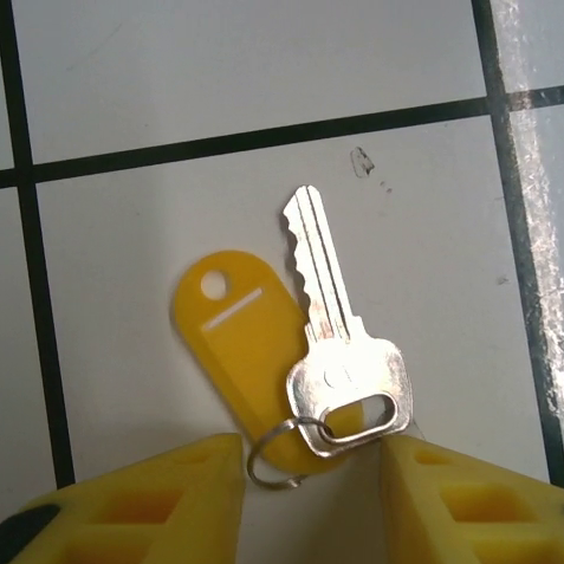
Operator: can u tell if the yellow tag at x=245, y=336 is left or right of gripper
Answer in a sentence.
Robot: The yellow tag at x=245, y=336 lies to the gripper's left.
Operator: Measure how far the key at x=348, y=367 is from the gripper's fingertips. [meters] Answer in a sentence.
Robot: Measured from the fingertips, the key at x=348, y=367 is 0.019 m away.
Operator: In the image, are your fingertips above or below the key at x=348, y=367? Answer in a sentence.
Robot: The fingertips appear below the key at x=348, y=367 in the image.
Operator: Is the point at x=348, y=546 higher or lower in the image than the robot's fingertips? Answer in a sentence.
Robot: In the image, the point at x=348, y=546 appears lower than the robot's fingertips.
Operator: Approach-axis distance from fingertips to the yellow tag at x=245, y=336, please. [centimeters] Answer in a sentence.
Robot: Looking down the gripper's axis, the fingertips are behind the yellow tag at x=245, y=336 by 1.1 cm.
